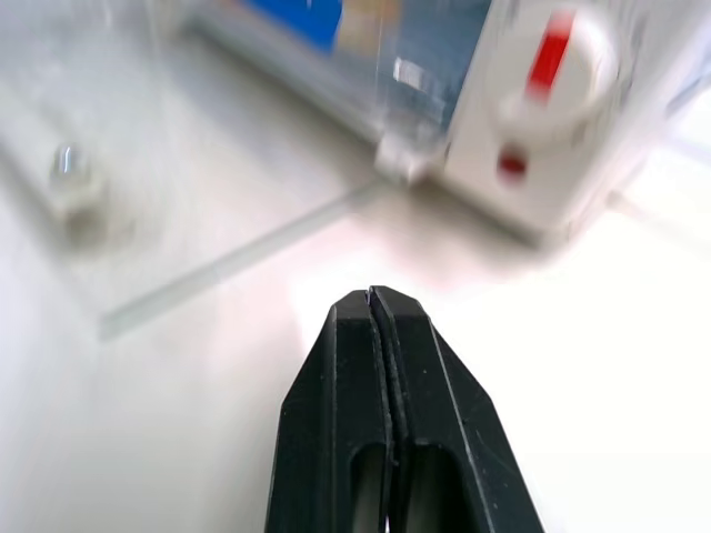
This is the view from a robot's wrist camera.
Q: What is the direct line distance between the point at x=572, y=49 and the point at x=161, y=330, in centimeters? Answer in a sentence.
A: A straight line from the point at x=572, y=49 to the point at x=161, y=330 would be 16.7 cm long.
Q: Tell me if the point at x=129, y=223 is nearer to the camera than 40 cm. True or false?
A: True.
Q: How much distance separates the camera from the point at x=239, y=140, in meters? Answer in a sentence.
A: The camera sees the point at x=239, y=140 at a depth of 0.242 m.
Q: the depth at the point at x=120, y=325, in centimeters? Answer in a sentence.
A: The camera is separated from the point at x=120, y=325 by 15.5 cm.
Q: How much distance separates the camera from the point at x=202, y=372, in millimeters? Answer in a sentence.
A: The point at x=202, y=372 sits 144 mm from the camera.
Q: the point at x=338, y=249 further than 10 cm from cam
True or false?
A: True.
